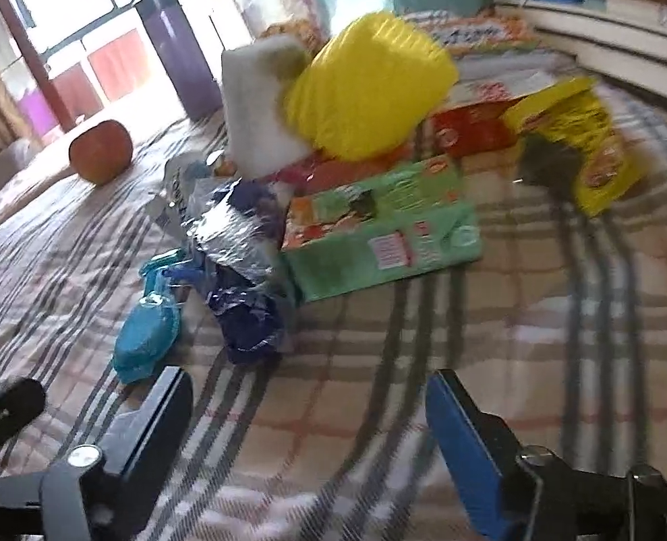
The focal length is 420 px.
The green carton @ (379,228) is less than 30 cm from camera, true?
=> Yes.
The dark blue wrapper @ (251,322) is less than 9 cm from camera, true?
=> No.
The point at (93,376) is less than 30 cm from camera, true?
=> Yes.
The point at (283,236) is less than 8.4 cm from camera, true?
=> No.
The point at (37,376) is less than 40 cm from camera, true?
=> Yes.
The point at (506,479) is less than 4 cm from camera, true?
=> No.
